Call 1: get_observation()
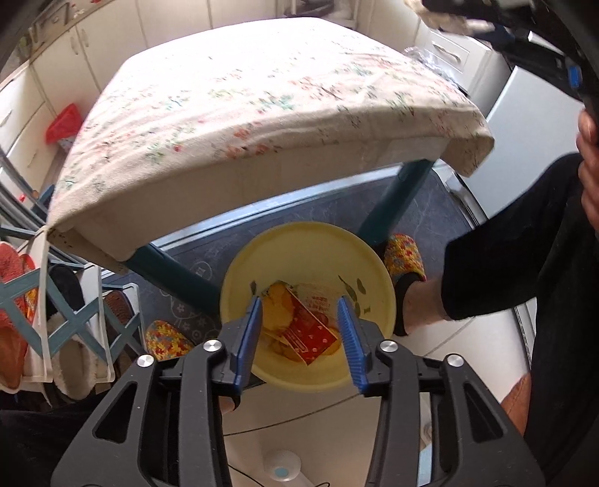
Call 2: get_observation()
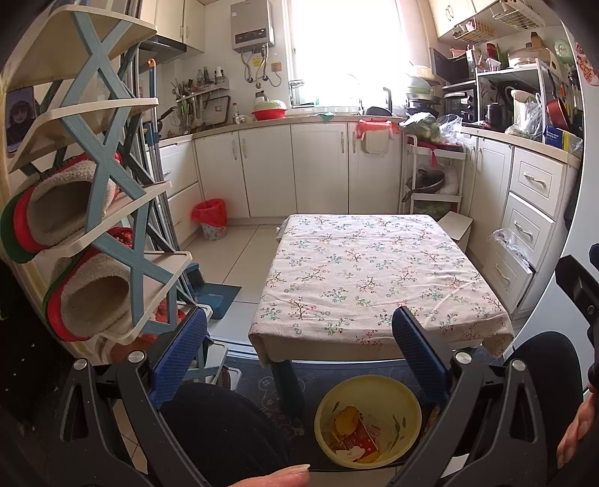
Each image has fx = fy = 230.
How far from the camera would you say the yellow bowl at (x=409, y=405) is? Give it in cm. 36.2 centimetres
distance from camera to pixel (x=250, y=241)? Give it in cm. 155.5 centimetres
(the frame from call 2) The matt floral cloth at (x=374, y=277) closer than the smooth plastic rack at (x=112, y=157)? no
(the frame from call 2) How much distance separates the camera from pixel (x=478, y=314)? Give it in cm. 31.6 centimetres
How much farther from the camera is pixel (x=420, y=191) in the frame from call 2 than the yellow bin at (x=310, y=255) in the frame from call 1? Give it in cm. 83.8 centimetres
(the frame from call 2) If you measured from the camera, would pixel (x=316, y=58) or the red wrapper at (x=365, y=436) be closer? the red wrapper at (x=365, y=436)
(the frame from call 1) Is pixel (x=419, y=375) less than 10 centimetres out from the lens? yes
